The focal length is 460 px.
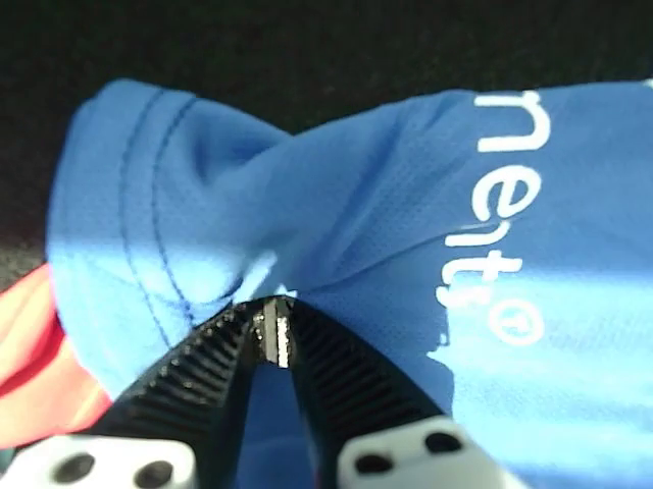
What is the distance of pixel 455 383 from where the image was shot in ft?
0.437

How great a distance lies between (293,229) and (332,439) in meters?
0.053

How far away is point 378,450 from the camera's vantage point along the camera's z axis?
0.075m

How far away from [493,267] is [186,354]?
0.082 meters

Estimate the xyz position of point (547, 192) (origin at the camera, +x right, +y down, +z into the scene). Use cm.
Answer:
(5.9, -1.1, 11.8)

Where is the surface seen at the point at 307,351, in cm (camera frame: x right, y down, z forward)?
(-0.2, 2.6, 10.4)

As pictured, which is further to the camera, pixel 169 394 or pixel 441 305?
pixel 441 305

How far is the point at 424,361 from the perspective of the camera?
0.132m

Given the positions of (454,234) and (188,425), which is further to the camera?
(454,234)

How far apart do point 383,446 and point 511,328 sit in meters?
0.070

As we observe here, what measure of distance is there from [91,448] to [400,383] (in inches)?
2.21

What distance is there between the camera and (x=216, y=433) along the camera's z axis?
8.2 centimetres

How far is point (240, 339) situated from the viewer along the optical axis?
0.107 metres

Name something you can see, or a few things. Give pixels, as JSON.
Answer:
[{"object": "blue shirt", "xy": [337, 204]}, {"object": "red cloth", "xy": [41, 347]}]

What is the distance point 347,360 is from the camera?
0.101m

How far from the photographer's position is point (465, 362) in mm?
132

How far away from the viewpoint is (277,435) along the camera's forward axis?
0.133 m
